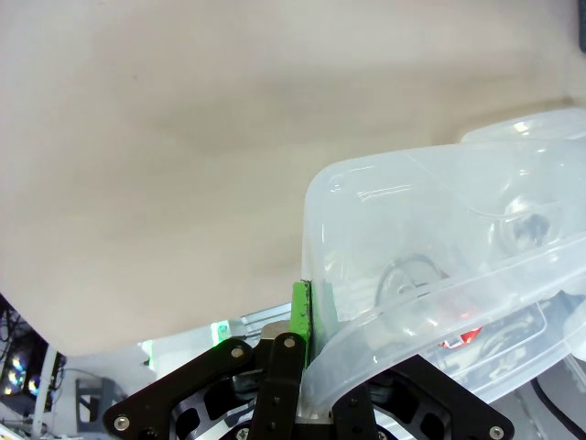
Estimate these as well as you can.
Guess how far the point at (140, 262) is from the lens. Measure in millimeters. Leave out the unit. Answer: 363
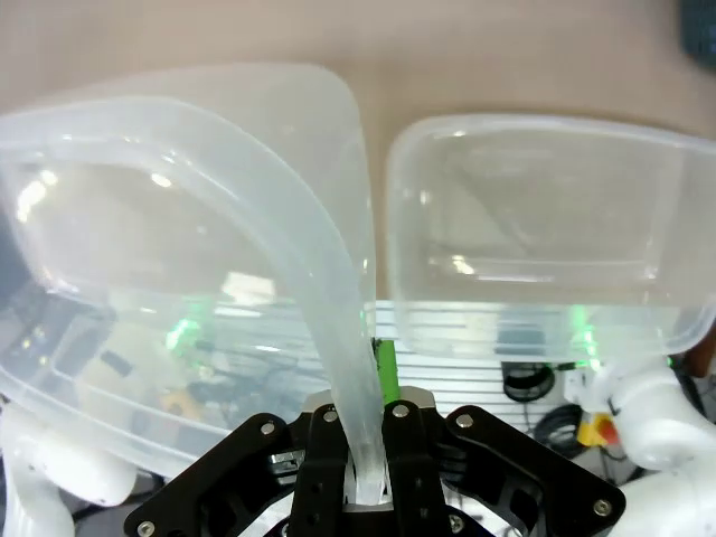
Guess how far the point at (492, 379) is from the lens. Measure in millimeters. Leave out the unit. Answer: 589
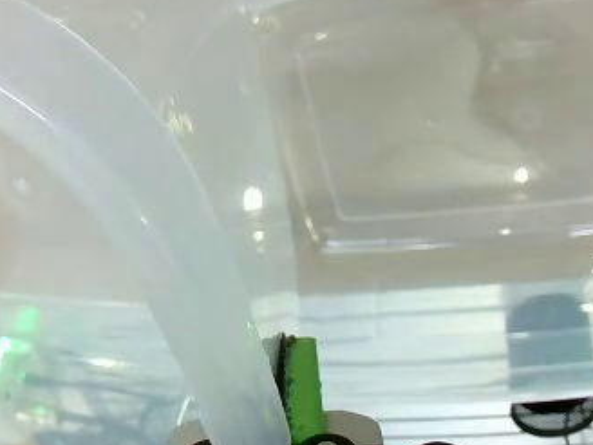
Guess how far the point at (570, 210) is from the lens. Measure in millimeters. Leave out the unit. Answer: 351
